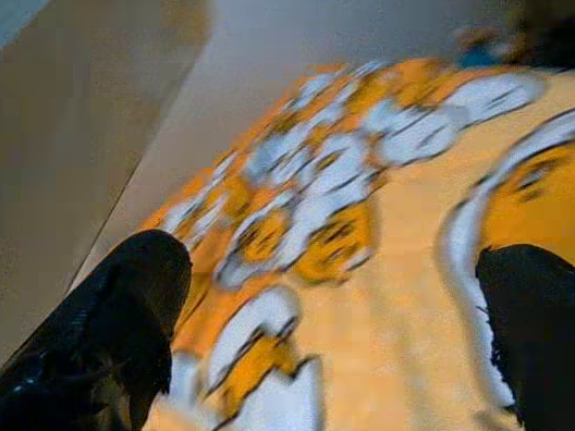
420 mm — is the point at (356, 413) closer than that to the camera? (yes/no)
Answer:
Yes.
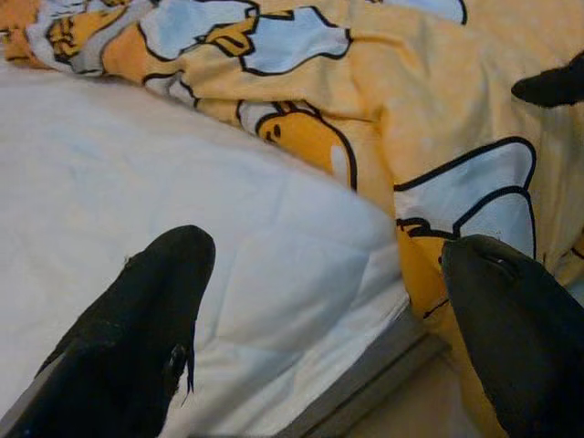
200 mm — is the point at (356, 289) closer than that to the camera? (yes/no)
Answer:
No.
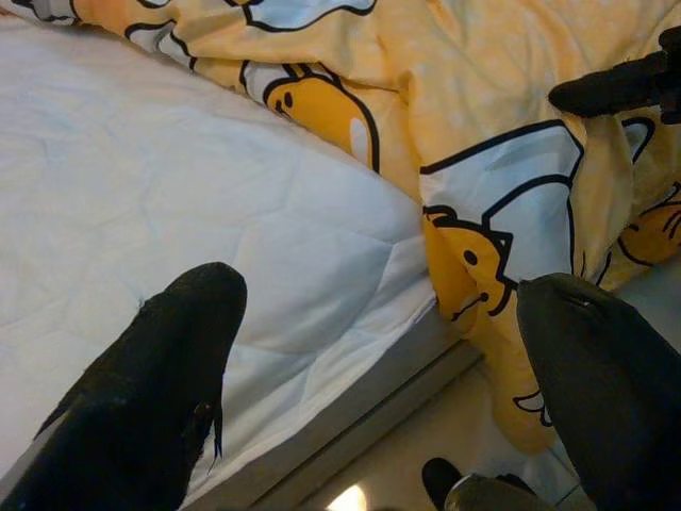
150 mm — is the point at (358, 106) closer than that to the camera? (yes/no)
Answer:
No.
